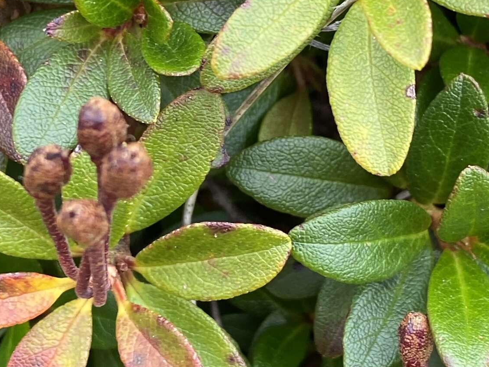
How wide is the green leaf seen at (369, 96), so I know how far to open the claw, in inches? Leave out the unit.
0.3
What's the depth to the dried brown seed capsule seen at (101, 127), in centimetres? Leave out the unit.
9.0
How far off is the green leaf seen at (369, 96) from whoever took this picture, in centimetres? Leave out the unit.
10.9
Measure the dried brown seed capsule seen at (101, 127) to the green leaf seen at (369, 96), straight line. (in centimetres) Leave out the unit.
3.0
